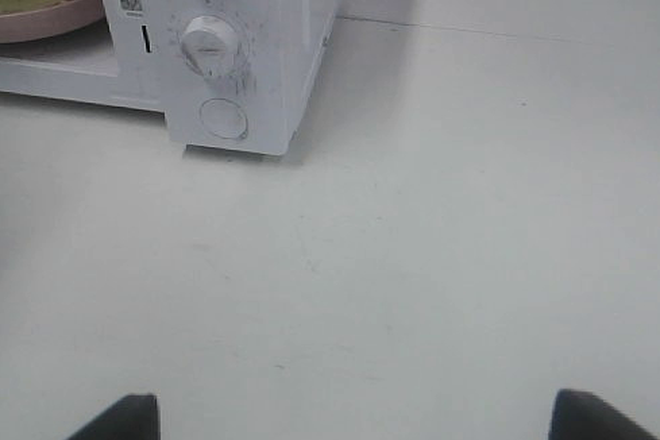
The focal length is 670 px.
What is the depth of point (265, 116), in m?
0.50
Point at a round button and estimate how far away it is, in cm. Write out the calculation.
Pixel: (224, 119)
Endpoints: (201, 119), (246, 119)
Apparent span = 246 - 201 = 45 px
Actual span ~ 3.4 cm
Depth = focal length * actual span / apparent span = 670 * 3.4 / 45 = 50.6 cm
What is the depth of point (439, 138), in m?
0.57
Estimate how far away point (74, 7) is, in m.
0.53
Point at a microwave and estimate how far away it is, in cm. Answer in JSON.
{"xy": [212, 47], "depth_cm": 44.0}
